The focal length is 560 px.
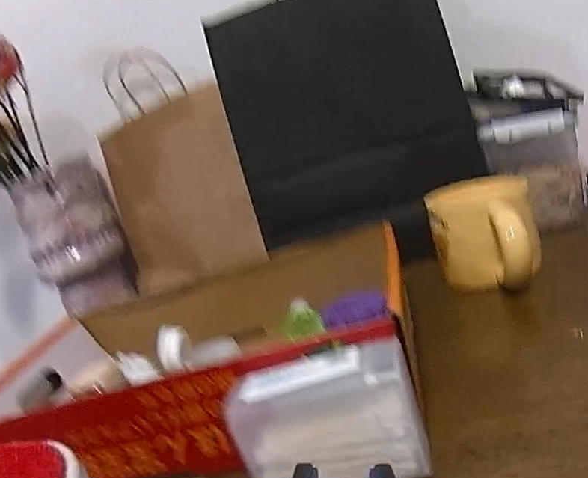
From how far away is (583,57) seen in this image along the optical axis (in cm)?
59.5

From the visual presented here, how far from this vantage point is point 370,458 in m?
0.230

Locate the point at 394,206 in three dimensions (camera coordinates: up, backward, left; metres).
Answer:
(0.035, -0.579, -0.104)

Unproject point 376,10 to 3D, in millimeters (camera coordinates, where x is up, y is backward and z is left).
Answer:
(240, -540, -79)

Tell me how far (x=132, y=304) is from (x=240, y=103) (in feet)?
0.799

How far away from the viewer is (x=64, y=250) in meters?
0.683

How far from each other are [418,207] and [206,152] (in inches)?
10.26

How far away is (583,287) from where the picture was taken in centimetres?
38.8

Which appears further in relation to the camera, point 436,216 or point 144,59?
point 144,59

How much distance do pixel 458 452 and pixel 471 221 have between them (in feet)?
0.764

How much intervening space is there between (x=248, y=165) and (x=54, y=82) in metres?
0.378

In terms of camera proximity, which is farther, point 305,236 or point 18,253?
point 18,253

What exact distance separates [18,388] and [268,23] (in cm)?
43.4

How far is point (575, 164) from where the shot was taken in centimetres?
53.9

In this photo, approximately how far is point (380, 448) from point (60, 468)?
13.5 centimetres

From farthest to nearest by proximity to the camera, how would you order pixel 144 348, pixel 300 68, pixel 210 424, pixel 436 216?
pixel 300 68, pixel 144 348, pixel 436 216, pixel 210 424

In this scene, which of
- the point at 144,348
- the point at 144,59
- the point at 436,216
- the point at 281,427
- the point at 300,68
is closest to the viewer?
the point at 281,427

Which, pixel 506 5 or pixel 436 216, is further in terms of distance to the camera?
pixel 506 5

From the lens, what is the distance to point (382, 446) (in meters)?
0.228

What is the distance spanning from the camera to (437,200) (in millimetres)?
500

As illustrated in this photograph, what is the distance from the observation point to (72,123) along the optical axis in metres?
0.770

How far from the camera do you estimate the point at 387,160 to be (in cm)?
57.1

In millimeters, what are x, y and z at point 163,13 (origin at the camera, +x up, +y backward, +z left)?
(311, -701, 178)
